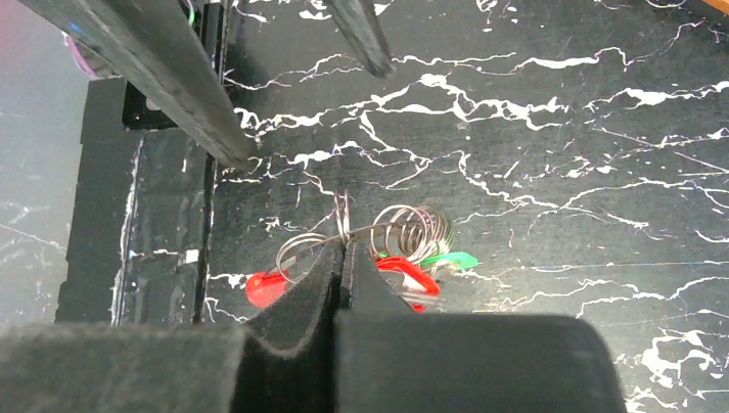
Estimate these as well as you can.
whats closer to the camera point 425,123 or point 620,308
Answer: Point 620,308 sits closer.
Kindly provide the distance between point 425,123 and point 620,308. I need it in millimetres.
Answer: approx 191 millimeters
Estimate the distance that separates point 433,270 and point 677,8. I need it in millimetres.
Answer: My estimate is 285 millimeters.
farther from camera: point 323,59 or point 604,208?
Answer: Point 323,59 is further.
